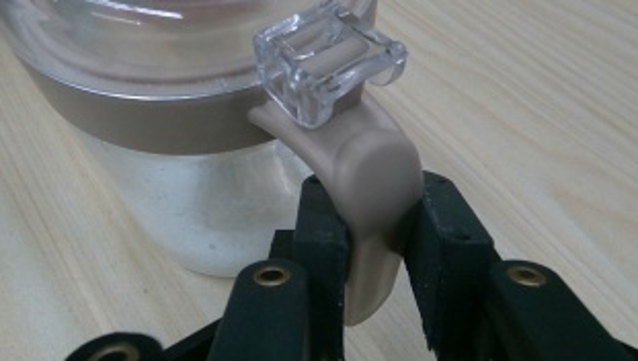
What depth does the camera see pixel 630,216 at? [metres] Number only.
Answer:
0.17
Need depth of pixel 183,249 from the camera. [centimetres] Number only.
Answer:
15
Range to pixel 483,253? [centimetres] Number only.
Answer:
7
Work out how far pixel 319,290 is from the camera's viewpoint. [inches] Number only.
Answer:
3
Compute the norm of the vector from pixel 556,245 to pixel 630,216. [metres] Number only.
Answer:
0.04
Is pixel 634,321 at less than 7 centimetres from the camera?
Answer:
No.
